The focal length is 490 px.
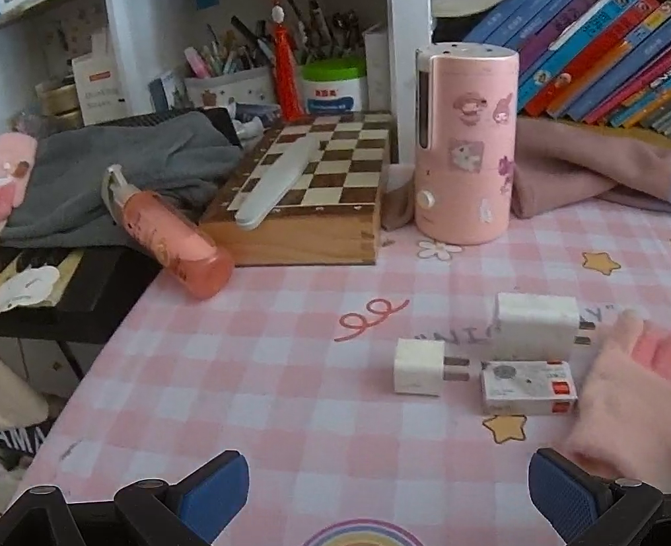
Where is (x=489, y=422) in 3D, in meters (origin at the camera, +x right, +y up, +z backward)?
(0.086, -0.084, -0.259)

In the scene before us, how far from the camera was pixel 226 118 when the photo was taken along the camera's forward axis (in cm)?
61.6

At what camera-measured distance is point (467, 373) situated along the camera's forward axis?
11.11 inches

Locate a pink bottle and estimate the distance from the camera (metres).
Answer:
[171,241], 0.371 metres

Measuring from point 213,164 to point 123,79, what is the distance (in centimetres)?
30.1

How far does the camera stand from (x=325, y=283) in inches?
15.10

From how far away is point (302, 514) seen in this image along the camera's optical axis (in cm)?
22.6

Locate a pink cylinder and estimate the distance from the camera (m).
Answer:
(465,145), 0.360 m

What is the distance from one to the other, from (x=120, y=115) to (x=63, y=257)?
0.357m

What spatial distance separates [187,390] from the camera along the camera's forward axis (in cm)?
30.5

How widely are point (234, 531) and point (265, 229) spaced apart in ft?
0.764

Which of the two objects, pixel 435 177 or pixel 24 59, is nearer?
pixel 435 177

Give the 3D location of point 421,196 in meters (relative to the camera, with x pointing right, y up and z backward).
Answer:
(0.071, 0.065, -0.407)

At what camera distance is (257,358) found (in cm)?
32.3

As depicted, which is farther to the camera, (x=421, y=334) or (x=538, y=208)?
(x=538, y=208)

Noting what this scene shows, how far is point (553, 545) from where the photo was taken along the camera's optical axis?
0.192 metres

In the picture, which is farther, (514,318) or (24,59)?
(24,59)

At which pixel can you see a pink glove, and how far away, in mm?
[640, 403], 234 mm

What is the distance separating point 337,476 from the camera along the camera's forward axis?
243 millimetres

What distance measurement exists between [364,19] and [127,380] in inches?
24.83

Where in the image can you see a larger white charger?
(537, 322)

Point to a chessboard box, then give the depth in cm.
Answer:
[310,192], 41.4 cm

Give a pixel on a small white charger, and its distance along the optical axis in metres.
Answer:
(422, 368), 0.272 metres
